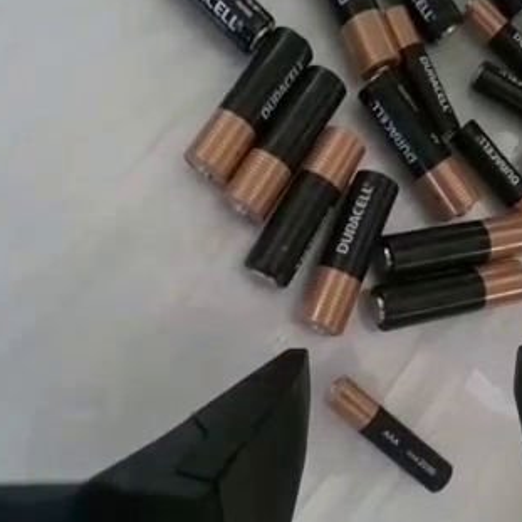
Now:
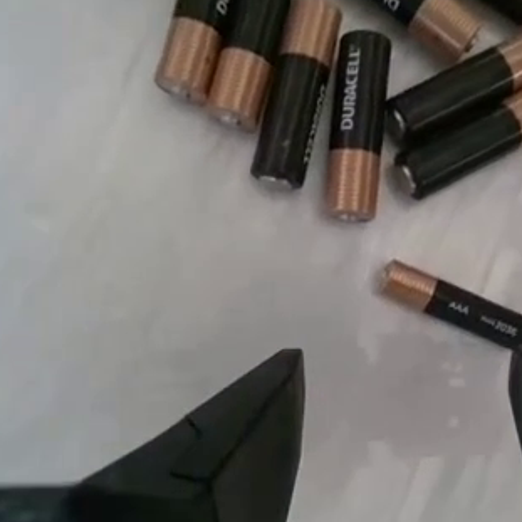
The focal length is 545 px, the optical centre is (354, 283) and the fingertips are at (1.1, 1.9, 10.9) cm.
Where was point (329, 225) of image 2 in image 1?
[298, 328]
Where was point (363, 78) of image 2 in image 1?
[368, 212]
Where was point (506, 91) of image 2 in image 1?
[481, 259]
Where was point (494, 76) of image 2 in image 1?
[475, 244]
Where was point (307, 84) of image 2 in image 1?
[318, 202]
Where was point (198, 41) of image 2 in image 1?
[235, 134]
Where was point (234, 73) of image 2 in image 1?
[257, 171]
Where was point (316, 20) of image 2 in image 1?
[342, 150]
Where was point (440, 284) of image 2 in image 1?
[380, 411]
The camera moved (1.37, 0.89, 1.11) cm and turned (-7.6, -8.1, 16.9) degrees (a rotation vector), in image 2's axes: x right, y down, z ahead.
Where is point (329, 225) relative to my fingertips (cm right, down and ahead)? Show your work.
Same point in image 1: (298, 328)
Lens distortion: small
Without the rotation = (298, 328) rotated by (7.6, 8.1, -16.9) degrees = (379, 259)
Shift in x = 379 - 329 = 50 px
Pixels from centre = 379 - 354 = 25 px
Depth = (focal length · move right - pixels from centre · move ahead) / shift = (545 · 1.37 - 25 · 1.11) / 50 = (746.65 - 27.75) / 50 = 718.9 / 50 = 14.4 cm
Right of the camera = (x - centre x) · depth / focal length = (329 - 354) · 14.4 / 545 = -0.7 cm
Down from the camera = (y - centre y) · depth / focal length = (225 - 283) · 14.4 / 545 = -1.5 cm
Offset = (right, down, depth) - fingertips = (-0.7, -1.5, 14.4) - (1.1, 1.9, 10.9) = (-1.8, -3.4, 3.5) cm
Would the fingertips close on that exact spot? no
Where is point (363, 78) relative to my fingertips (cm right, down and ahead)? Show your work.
Same point in image 1: (368, 212)
Lens distortion: small
Without the rotation = (368, 212) rotated by (7.6, 8.1, -16.9) degrees = (413, 124)
Shift in x = 413 - 363 = 50 px
Pixels from centre = 413 - 354 = 59 px
Depth = (focal length · move right - pixels from centre · move ahead) / shift = (545 · 1.37 - 59 · 1.11) / 50 = (746.65 - 65.49) / 50 = 681.16 / 50 = 13.6 cm
Right of the camera = (x - centre x) · depth / focal length = (363 - 354) · 13.6 / 545 = 0.2 cm
Down from the camera = (y - centre y) · depth / focal length = (78 - 283) · 13.6 / 545 = -5.1 cm
Offset = (right, down, depth) - fingertips = (0.2, -5.1, 13.6) - (1.1, 1.9, 10.9) = (-0.9, -7.0, 2.7) cm
Would the fingertips close on that exact spot? no
